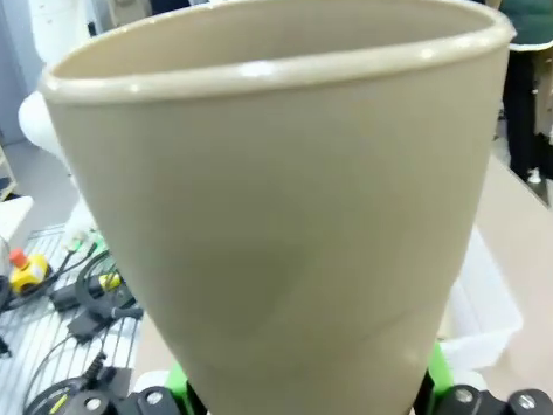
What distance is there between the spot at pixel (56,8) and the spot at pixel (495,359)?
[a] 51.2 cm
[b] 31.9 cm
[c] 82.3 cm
[c] 82.3 cm

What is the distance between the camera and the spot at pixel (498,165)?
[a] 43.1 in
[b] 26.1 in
[b] 26.1 in

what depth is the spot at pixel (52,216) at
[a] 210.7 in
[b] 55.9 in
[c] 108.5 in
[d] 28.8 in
[c] 108.5 in

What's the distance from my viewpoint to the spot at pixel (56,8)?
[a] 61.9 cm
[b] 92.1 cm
[a] 61.9 cm

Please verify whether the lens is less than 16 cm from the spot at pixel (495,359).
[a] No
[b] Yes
[a] No

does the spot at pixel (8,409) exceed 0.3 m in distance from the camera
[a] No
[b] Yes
[b] Yes

